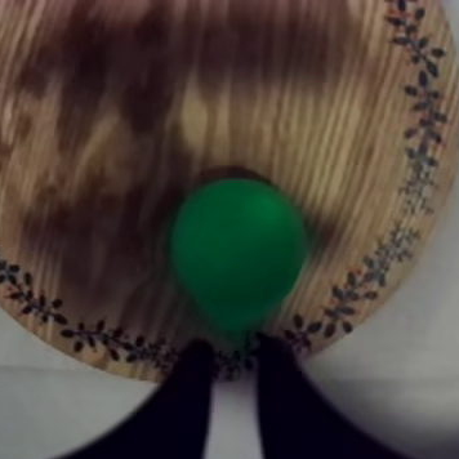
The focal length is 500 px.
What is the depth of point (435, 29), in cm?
23.3
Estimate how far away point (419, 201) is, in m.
0.255
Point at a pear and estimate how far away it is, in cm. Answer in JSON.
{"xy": [239, 252], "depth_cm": 22.5}
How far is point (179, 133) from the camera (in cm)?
25.6
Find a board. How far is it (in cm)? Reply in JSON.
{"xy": [105, 115], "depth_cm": 25.3}
